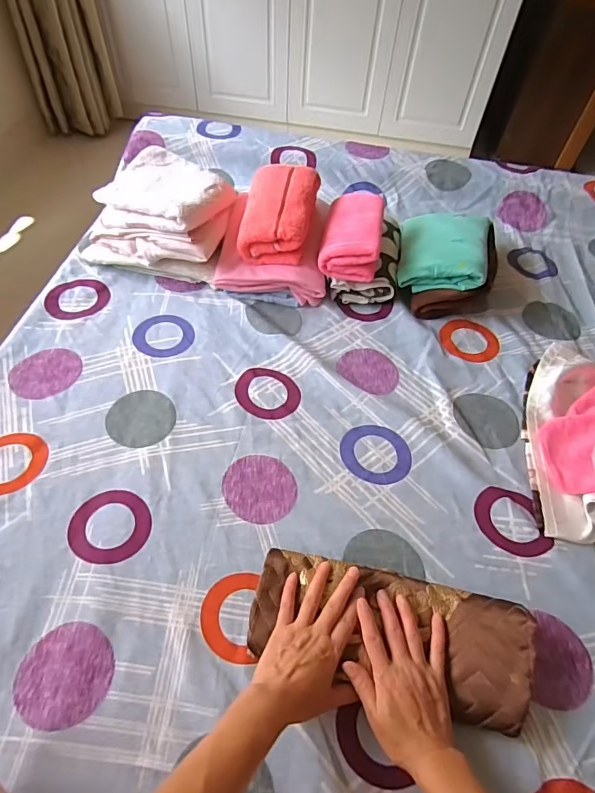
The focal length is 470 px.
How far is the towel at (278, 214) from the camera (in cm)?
78.6
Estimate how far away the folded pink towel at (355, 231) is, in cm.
78.4
